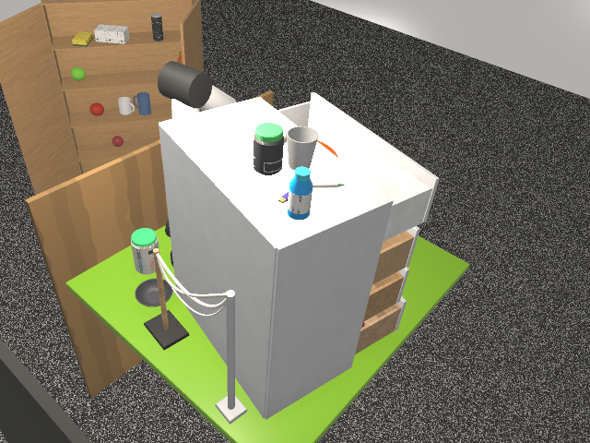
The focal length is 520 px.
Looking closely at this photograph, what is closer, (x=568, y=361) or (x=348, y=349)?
(x=348, y=349)

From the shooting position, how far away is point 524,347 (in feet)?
8.31

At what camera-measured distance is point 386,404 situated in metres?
2.24

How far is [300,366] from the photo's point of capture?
129.8 cm

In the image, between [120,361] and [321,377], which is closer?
[321,377]

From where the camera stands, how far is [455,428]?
2.18 metres

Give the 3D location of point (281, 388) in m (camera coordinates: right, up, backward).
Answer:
(-0.033, -0.416, -1.305)

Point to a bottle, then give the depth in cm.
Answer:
[300, 194], 99.2 cm

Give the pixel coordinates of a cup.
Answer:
(300, 149)

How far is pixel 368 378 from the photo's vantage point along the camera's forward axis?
1475 mm

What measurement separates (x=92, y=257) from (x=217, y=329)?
0.62 meters

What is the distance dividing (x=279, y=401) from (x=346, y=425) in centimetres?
92.9

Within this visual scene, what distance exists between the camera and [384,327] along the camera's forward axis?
1533 millimetres

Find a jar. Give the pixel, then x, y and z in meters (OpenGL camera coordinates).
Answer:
(268, 149), at (-0.055, 0.151, -1.090)

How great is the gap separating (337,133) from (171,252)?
0.71 metres

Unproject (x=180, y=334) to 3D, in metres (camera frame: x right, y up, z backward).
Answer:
(-0.335, -0.330, -1.523)

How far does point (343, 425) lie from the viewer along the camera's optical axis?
2158 millimetres

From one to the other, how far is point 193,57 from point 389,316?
70.74 inches

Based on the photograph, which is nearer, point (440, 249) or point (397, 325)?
point (397, 325)

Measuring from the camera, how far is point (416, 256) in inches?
73.93
